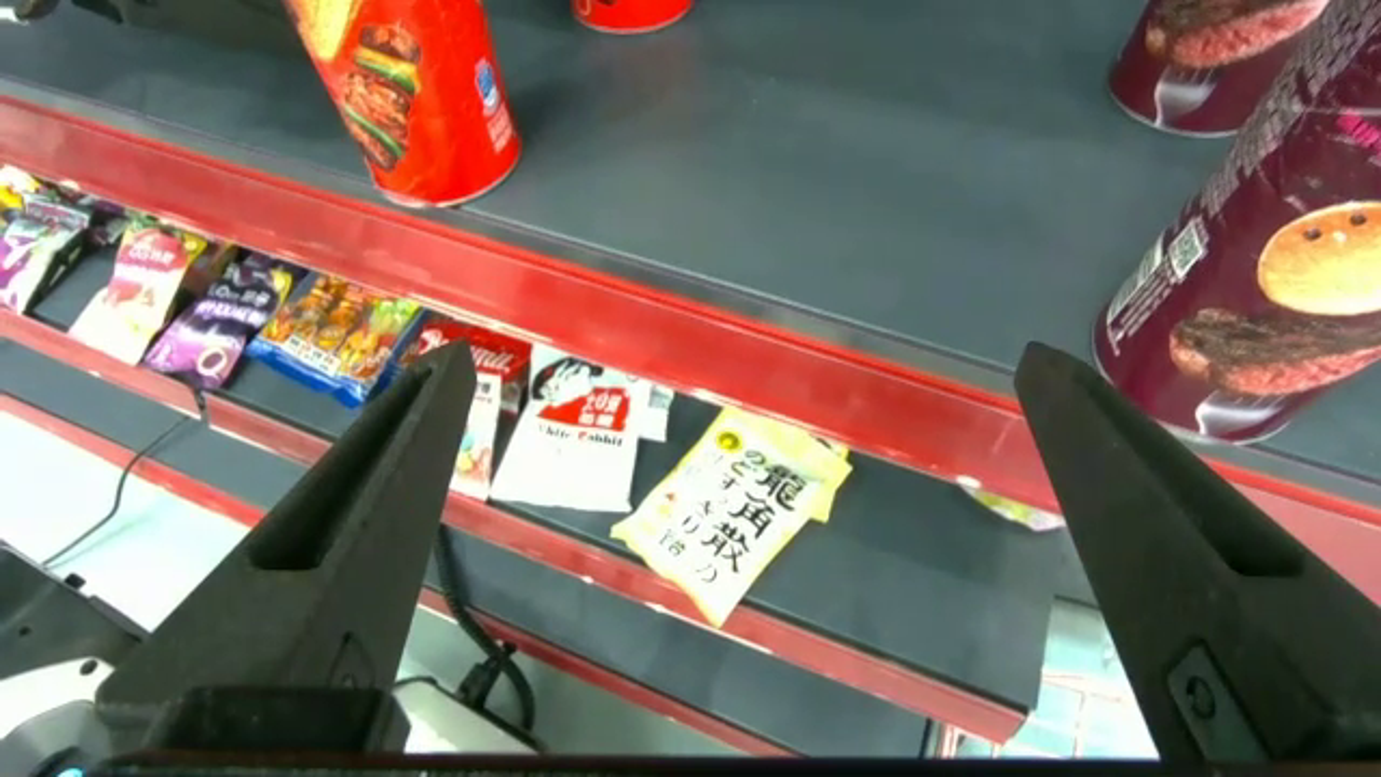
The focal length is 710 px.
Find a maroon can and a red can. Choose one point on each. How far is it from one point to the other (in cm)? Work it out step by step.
Maroon can: at (1239, 322), depth ≈ 18.8 cm
Red can: at (400, 52), depth ≈ 23.9 cm
Offset across the image ≈ 26.3 cm
Depth offset = 23.9 − 18.8 = 5.1 cm
Total distance = √(offset across the image² + depth offset²) = √(26.3² + 5.1²) = 26.8 cm
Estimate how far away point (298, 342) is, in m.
0.75
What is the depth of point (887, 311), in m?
0.26
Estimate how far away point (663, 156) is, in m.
0.31
